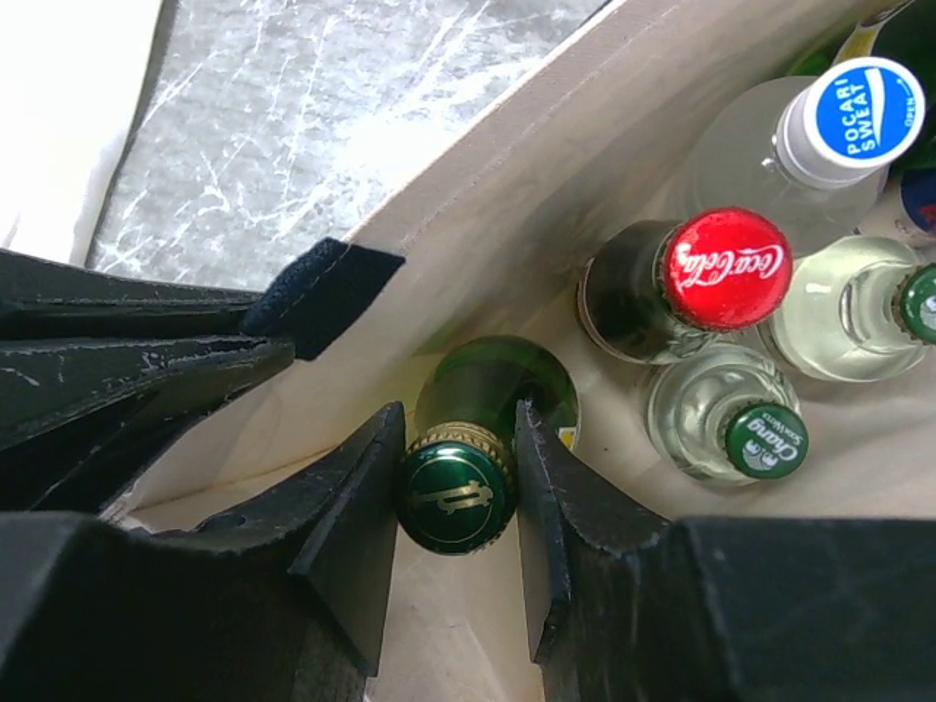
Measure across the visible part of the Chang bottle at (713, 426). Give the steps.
Actual size ≈ 6.0 cm
Edge pixels: (660, 452), (793, 389)
Size in the image = sqrt((793 - 660)^2 + (452 - 389)^2) = 147 px
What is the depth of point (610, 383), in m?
0.364
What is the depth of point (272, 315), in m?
0.125
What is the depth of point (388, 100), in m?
0.384
